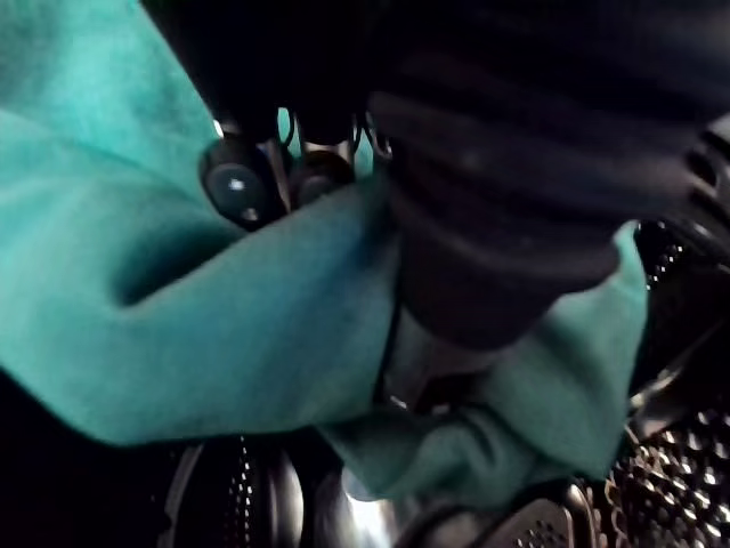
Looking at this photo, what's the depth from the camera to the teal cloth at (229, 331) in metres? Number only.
0.062
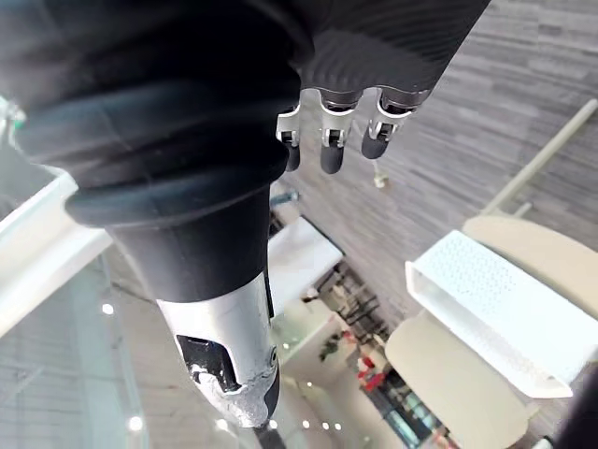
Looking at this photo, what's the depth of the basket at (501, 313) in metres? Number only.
0.559
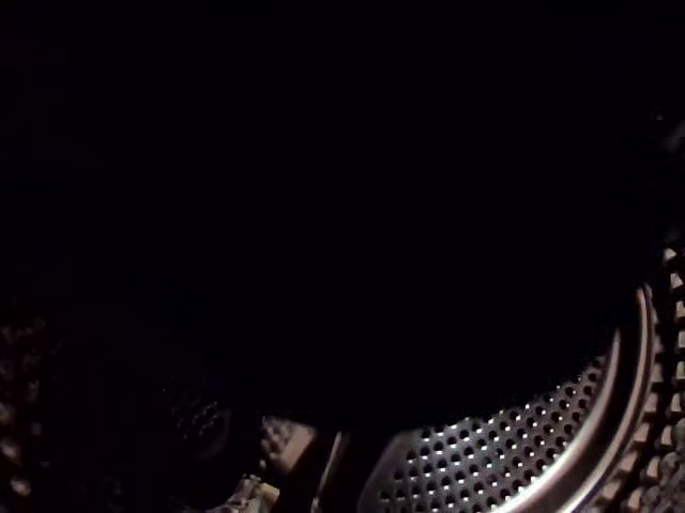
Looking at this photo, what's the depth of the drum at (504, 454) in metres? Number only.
0.332
